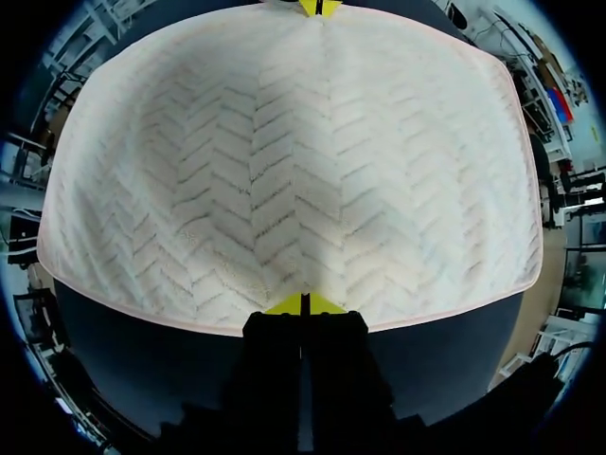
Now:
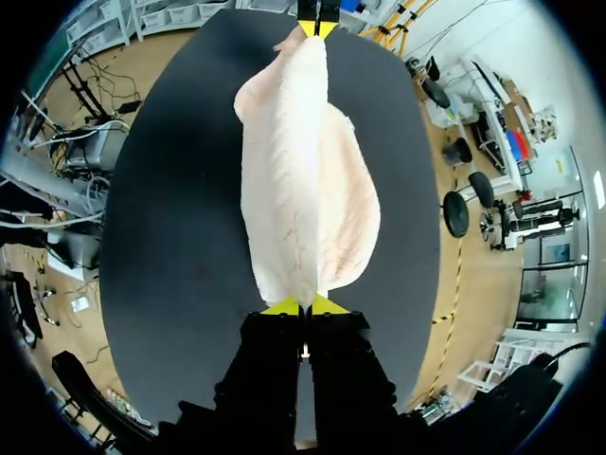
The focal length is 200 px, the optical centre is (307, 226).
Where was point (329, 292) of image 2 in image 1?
hidden
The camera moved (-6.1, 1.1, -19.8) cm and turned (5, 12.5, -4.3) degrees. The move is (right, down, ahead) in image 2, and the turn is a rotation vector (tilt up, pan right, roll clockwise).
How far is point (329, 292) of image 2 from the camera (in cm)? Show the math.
In image 1: hidden, so can't triangulate
Depth by eye ≈ 29.9 cm
